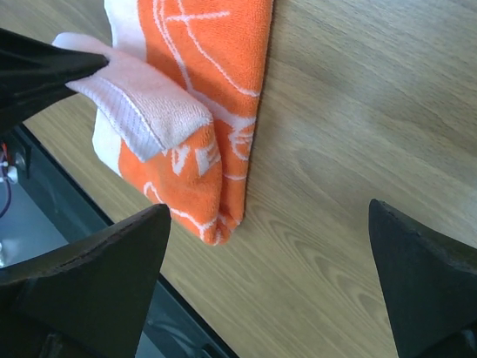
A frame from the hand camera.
Give the lateral move that would center the gripper on the towel located at (x=209, y=32). (Unit: centimeters)
4.4 centimetres left

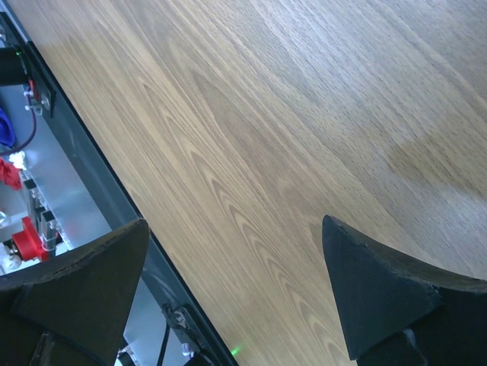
Give the lateral move that would center the gripper on the black rail located at (x=114, y=206). (Unit: centimeters)
21.0 centimetres left

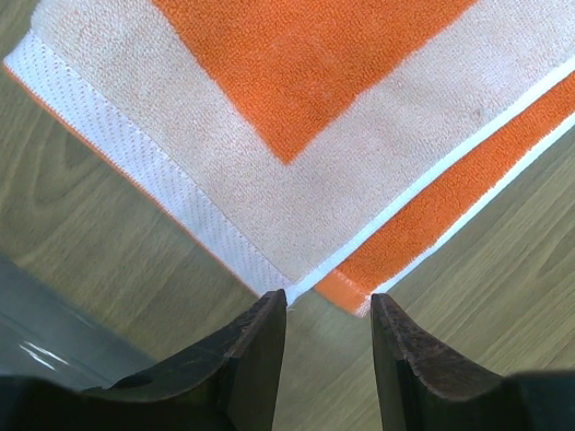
Give the lateral move that would center the gripper on the towel located at (x=319, y=83). (Unit: centimeters)
0.4 centimetres left

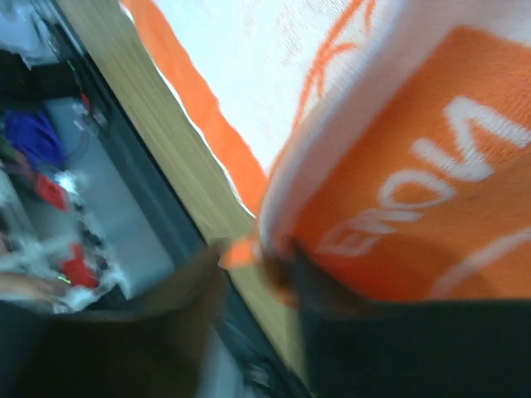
Give the lateral move that would center the gripper on the towel located at (x=415, y=166). (Unit: centimeters)
7.4 centimetres right

